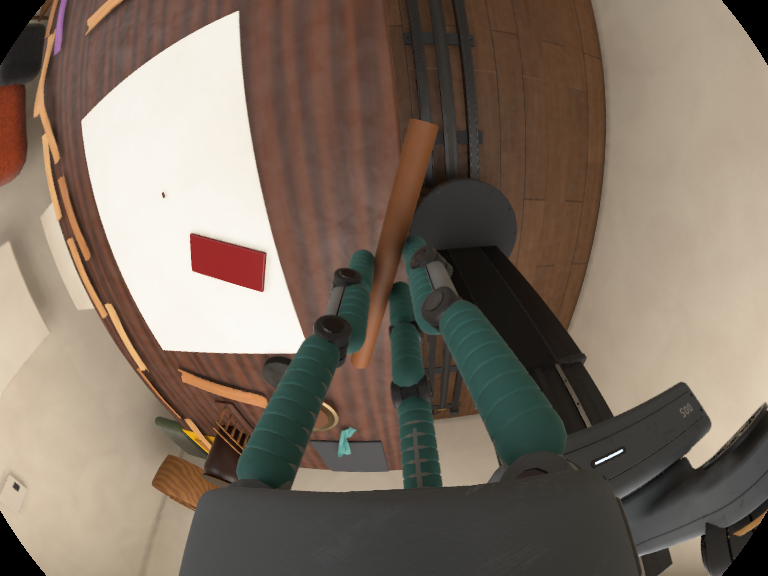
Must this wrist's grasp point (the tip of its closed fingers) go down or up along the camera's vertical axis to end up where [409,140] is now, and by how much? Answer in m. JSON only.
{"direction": "up", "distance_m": 0.069}

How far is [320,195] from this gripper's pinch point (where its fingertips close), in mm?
304

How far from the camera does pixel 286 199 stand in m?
0.413

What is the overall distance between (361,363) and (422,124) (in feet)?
0.563

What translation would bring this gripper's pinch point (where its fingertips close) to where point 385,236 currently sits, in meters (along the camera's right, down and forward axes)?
(-0.005, -0.022, -0.014)

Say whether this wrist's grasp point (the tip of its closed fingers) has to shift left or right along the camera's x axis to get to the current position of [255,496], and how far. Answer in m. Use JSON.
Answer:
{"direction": "left", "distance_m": 0.022}

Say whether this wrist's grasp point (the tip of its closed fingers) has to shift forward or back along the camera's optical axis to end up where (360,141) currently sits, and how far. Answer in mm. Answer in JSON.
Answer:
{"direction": "forward", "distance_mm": 200}

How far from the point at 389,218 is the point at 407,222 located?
0.010 m

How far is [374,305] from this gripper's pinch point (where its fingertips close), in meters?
0.025

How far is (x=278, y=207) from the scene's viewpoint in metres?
0.420

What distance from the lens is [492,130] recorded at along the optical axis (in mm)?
962

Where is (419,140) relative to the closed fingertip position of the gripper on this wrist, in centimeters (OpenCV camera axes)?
(1.3, -6.8, -4.4)

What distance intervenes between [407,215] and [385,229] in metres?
0.015

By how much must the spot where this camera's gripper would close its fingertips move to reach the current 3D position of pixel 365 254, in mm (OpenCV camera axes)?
(-17, -12, -3)

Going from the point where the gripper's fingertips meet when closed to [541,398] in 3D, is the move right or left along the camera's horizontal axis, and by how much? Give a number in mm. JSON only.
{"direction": "right", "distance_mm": 28}

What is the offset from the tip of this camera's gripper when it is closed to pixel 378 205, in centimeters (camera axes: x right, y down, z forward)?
(-1.4, -12.6, 25.5)

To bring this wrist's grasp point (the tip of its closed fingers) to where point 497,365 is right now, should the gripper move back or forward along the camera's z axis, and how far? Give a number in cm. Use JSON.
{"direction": "back", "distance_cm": 10.8}

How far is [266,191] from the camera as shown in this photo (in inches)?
15.91

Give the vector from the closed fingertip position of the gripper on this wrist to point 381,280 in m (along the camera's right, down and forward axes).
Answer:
(-0.007, 0.004, 0.000)

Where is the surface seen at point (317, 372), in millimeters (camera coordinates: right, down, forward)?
(-21, 27, 82)
